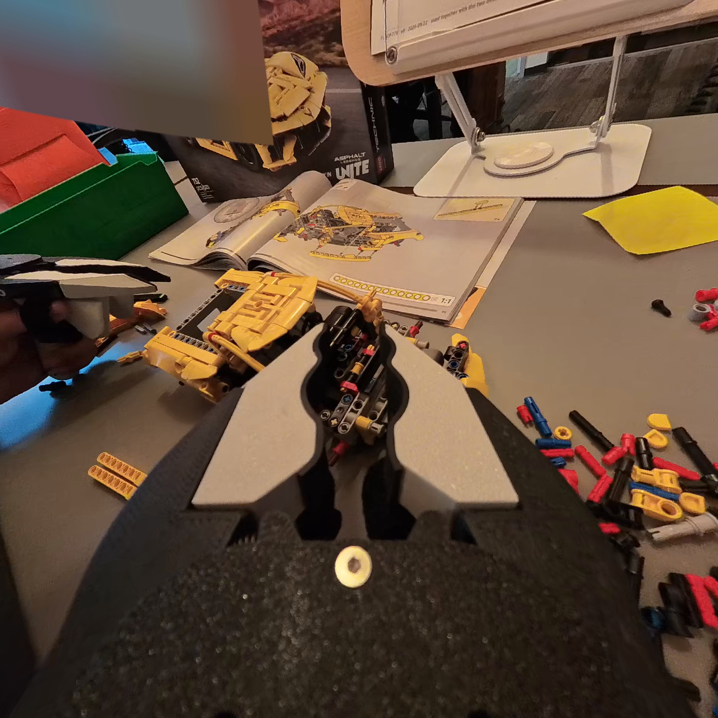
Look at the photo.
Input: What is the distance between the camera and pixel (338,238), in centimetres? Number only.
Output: 33.8
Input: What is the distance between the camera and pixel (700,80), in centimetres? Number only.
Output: 181.6
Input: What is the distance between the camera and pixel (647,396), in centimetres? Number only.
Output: 16.4
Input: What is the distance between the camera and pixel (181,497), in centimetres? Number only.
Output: 6.4
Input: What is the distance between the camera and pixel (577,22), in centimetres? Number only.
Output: 20.3
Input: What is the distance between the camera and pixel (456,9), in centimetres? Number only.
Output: 24.4
